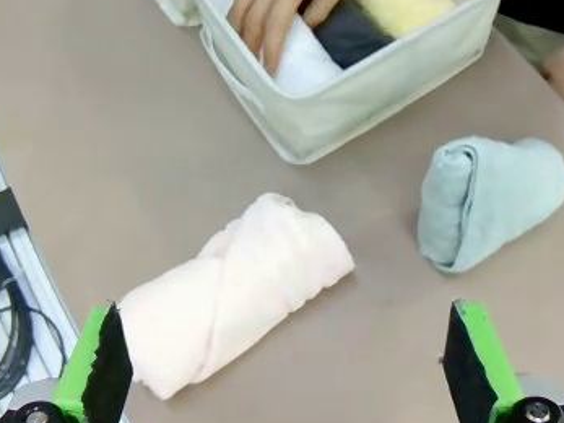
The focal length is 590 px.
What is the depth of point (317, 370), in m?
0.543
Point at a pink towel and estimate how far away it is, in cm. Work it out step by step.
Position in the image: (189, 321)
Edge pixels: (199, 254), (259, 337)
Apparent size = √((259 - 199)² + (337 - 254)²) = 102 px
Actual size ≈ 9.3 cm
Distance from the camera = focal length × actual size / apparent size = 590 × 9.3 / 102 = 53.8 cm
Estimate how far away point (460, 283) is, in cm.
57.4
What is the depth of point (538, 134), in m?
0.643
